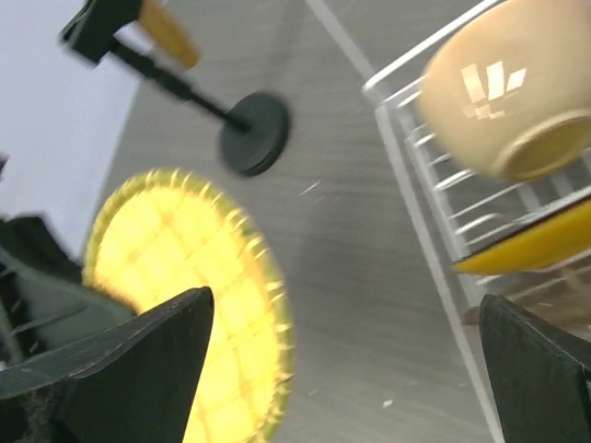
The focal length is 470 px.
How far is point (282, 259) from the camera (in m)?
0.515
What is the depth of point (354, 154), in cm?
49.9
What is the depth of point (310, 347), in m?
0.469
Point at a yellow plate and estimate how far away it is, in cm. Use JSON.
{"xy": [176, 241], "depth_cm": 27.6}
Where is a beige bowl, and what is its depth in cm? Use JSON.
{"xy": [514, 85], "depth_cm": 24.4}
